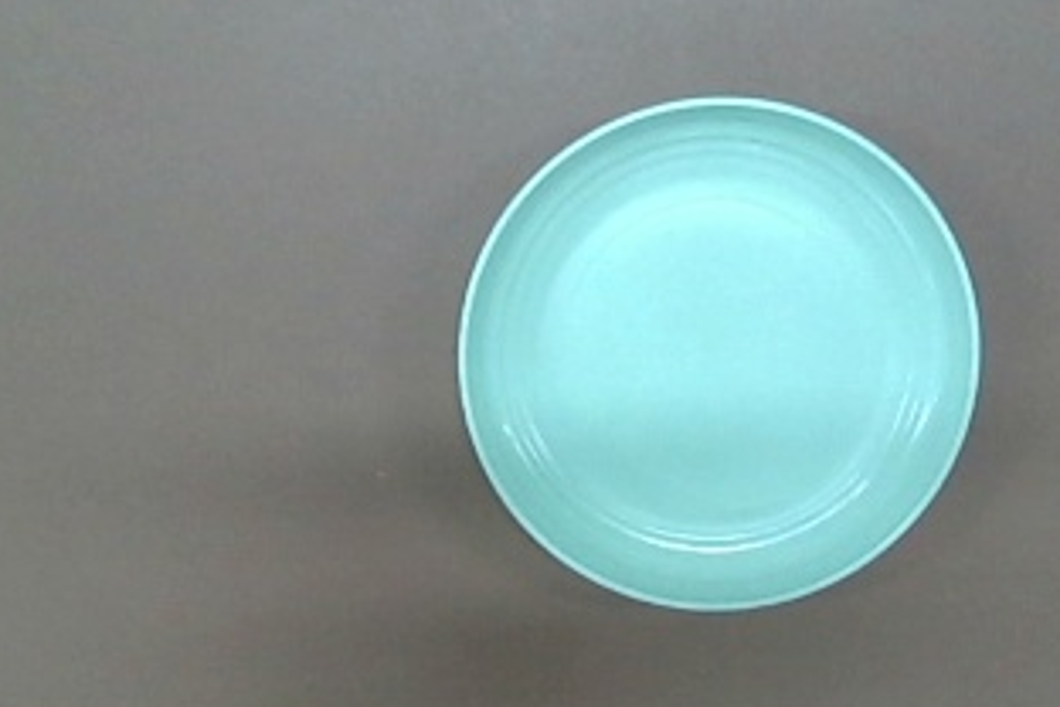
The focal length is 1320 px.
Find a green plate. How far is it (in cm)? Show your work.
Position in the image: (721, 361)
Endpoints: (460, 353), (976, 353)
Size in pixels = 976 - 460 = 516 px
Physical size: about 19.5 cm
Distance from the camera = focal length * physical size / size in pixels = 1320 * 19.5 / 516 = 49.9 cm
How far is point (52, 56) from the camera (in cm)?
50.8
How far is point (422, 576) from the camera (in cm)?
54.2
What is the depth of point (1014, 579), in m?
0.537
